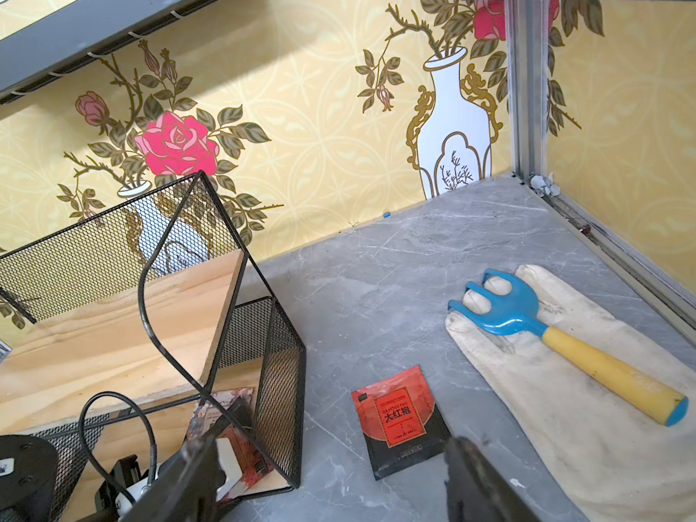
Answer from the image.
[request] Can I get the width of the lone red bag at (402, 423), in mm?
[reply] Around 76 mm across.
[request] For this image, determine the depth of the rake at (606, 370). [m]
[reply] Roughly 0.288 m from the viewpoint.
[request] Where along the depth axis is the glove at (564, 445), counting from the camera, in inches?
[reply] That's 11.0 in.
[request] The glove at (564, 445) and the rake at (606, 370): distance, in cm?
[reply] The distance is about 6.9 cm.
